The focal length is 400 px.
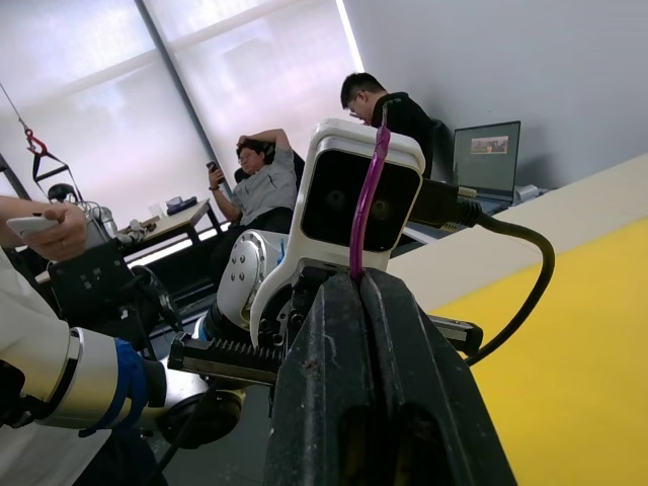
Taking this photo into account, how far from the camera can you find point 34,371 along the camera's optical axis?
0.830ft

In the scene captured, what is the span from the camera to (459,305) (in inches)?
19.28

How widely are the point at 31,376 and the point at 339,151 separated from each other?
247mm

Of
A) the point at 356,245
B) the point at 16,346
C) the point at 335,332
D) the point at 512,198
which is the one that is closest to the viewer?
the point at 335,332

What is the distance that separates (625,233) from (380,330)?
57.1cm

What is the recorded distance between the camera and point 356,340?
0.07 metres

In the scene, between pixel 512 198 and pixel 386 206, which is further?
pixel 512 198

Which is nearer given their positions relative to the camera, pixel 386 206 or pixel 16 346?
pixel 386 206

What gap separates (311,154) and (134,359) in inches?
9.63

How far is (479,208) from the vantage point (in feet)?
0.57

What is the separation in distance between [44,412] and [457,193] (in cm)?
28.6

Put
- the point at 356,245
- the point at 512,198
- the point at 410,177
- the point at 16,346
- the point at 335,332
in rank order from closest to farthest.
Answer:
the point at 335,332 → the point at 356,245 → the point at 410,177 → the point at 16,346 → the point at 512,198

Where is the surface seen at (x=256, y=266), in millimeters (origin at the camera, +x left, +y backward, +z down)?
(45, -269, 18)

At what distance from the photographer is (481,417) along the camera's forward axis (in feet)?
0.20

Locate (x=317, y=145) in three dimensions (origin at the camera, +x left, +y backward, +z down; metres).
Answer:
(0.002, -0.158, -0.038)

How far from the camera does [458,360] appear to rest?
0.07m

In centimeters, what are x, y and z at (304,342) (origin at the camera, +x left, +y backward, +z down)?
(0.3, -7.1, 1.8)

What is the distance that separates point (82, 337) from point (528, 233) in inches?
11.90

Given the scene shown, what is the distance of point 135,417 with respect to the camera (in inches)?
11.86

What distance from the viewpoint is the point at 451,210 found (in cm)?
17.2

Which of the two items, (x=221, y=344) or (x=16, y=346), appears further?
(x=16, y=346)

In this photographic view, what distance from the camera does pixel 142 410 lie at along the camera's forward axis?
0.30 metres
